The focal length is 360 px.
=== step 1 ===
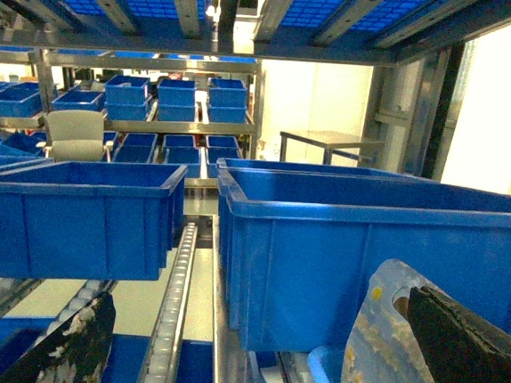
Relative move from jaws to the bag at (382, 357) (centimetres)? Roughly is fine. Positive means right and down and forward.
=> (11, 17, 11)
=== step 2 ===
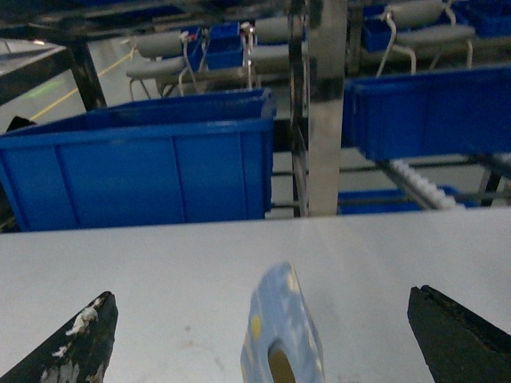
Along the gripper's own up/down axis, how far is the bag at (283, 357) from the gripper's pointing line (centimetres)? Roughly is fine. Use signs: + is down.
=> 7
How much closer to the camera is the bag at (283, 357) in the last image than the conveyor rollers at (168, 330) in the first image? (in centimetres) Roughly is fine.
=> 32
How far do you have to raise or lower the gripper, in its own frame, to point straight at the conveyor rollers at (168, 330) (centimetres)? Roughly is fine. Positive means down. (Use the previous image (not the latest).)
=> 31
